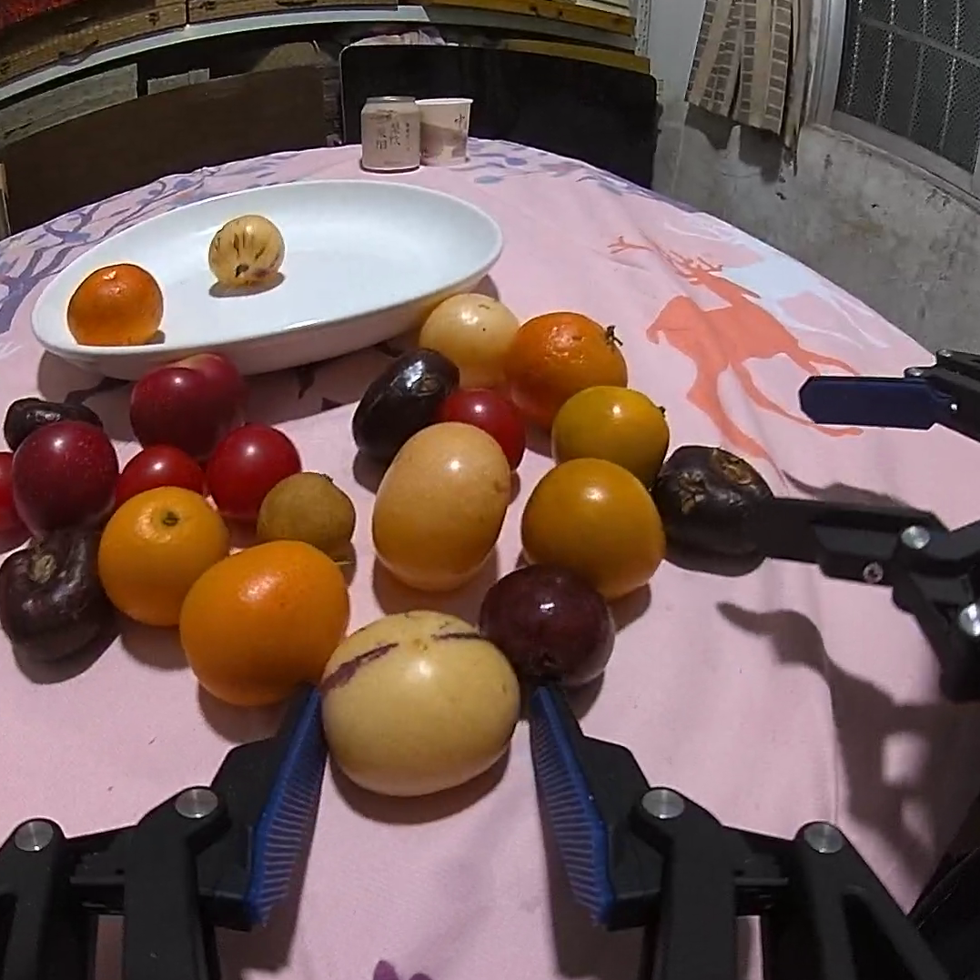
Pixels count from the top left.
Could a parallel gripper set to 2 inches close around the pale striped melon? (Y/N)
Y.
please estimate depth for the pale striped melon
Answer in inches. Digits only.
3.8
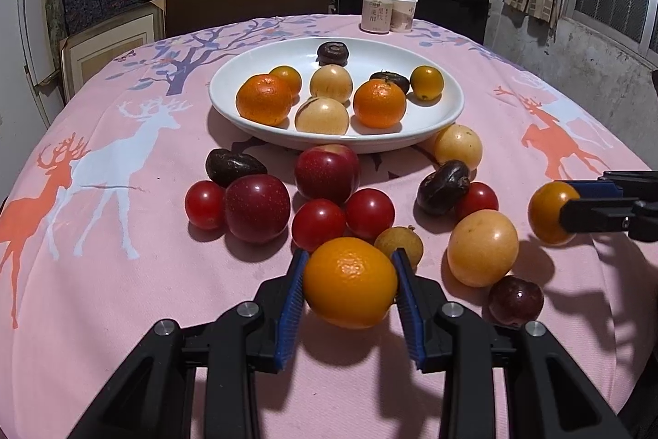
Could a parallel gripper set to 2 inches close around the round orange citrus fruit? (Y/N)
Y.
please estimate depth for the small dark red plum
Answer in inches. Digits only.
4.4
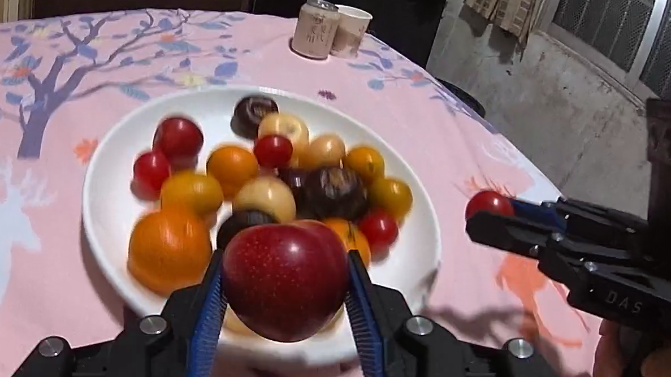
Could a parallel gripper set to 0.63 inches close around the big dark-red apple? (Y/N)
N.
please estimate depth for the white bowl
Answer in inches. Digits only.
8.7
